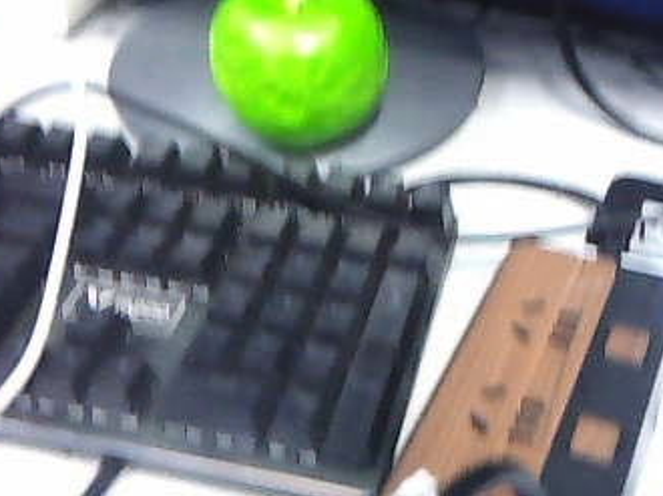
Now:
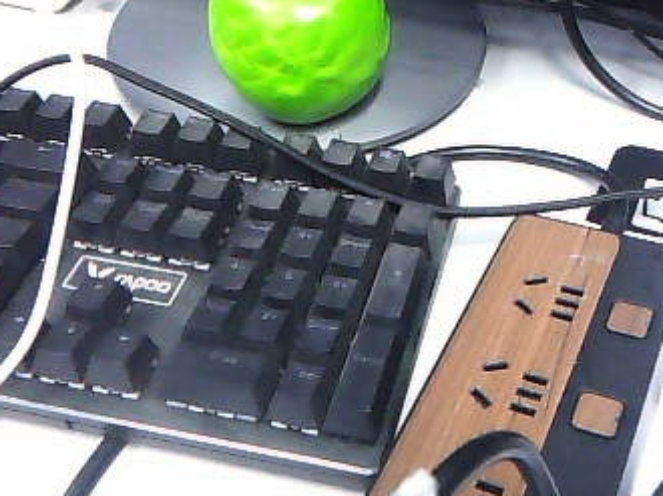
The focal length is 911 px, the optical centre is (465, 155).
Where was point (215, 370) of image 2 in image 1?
[215, 395]
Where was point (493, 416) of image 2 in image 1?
[491, 441]
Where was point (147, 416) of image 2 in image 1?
[146, 443]
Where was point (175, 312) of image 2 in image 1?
[175, 338]
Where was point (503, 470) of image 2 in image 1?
[501, 495]
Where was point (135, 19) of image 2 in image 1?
[136, 46]
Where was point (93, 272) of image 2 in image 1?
[93, 298]
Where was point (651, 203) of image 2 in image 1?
[649, 225]
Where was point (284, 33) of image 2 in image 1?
[284, 60]
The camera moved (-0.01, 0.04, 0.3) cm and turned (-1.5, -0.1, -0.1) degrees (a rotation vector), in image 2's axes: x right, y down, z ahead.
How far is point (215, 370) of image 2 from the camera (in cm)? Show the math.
Match in image 1: (215, 395)
Lens distortion: small
With the camera's turn undone = (215, 395) rotated by (1.5, 0.1, 0.1) degrees = (218, 369)
Disparity in x = 218 - 215 = 3 px, too small to triangulate
Depth ~ 29.8 cm
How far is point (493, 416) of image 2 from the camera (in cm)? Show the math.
Match in image 1: (491, 441)
Lens distortion: small
With the camera's turn undone = (491, 441) rotated by (1.5, 0.1, 0.1) degrees = (492, 415)
Disparity in x = 492 - 493 = -1 px, too small to triangulate
Depth ~ 29.1 cm
